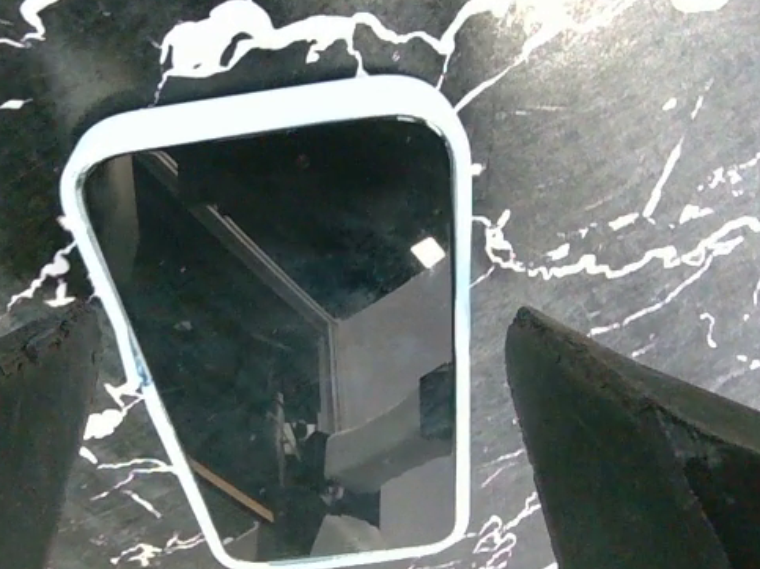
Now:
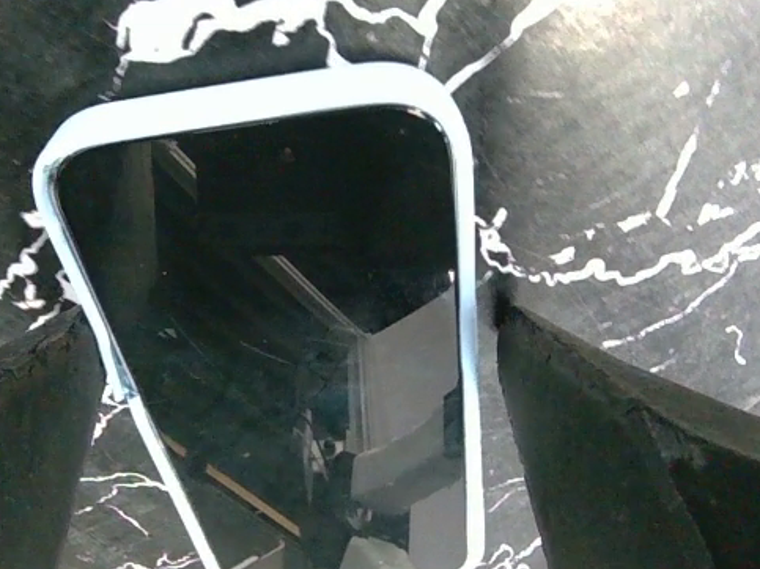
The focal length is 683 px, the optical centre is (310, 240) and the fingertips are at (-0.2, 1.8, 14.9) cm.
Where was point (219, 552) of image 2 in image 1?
[220, 531]
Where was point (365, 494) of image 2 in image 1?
[339, 473]
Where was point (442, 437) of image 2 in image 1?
[421, 418]
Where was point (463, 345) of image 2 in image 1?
[458, 334]
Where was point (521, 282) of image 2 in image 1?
[521, 276]
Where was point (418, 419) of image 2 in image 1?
[393, 401]
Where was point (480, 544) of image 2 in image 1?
[466, 516]
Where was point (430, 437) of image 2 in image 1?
[406, 417]
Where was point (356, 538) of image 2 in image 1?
[329, 516]
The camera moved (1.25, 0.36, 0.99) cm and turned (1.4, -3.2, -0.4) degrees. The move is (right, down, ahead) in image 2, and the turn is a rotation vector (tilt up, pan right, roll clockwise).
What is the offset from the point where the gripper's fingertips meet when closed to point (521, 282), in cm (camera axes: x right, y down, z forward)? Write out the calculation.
Same point in image 1: (521, 276)
Lens distortion: small
Corrected for the turn = (521, 276) rotated by (-1.4, 3.2, 0.4) degrees = (564, 295)
Disparity in x = 564 - 521 = 43 px
Pixels from centre = 564 - 310 = 254 px
Depth = (focal length * move right - pixels from centre * move ahead) / disparity = (683 * 1.25 - 254 * 0.99) / 43 = (853.75 - 251.46) / 43 = 602.29 / 43 = 14.0 cm
Right of the camera = (x - centre x) * depth / focal length = (521 - 310) * 14.0 / 683 = 4.3 cm
Down from the camera = (y - centre y) * depth / focal length = (282 - 240) * 14.0 / 683 = 0.9 cm
From the fingertips = (right, down, depth) - fingertips = (4.3, 0.9, 14.0) - (-0.2, 1.8, 14.9) = (4.5, -0.9, -0.9) cm
Between the fingers? maybe
